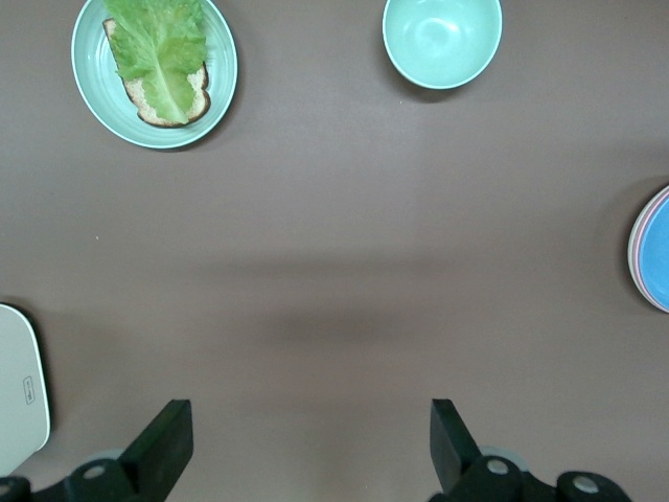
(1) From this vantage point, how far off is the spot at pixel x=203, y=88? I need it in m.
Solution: Around 0.501 m.
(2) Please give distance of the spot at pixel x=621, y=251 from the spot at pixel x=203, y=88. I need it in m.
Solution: Estimated: 0.596 m.
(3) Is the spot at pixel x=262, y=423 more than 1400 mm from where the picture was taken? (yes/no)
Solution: no
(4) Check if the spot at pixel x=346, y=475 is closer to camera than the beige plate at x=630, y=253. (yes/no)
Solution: no
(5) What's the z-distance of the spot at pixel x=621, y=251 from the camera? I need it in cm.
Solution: Somewhere near 55.3 cm.
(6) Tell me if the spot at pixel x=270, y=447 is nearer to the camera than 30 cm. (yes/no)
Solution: no
